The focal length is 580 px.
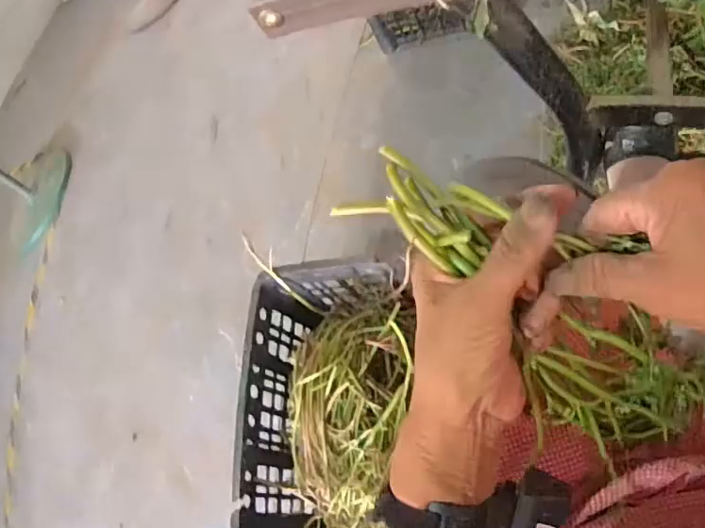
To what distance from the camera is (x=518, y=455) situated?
11.86 inches

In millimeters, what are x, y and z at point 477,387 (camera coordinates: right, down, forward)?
(58, 58, 265)

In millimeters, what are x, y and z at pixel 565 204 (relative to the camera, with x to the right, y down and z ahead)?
(99, -30, 262)

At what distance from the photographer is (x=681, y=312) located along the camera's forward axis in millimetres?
209

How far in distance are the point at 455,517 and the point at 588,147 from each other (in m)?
0.569

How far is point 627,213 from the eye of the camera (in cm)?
23.1

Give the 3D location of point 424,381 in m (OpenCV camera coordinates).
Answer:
(0.035, 0.057, 0.278)

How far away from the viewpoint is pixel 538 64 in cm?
59.0

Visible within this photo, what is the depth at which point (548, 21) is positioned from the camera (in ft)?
4.462

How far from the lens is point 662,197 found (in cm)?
21.5

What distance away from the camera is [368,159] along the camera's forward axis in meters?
1.416

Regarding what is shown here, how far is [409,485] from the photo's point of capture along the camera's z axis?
28.2cm

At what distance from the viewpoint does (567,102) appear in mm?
646
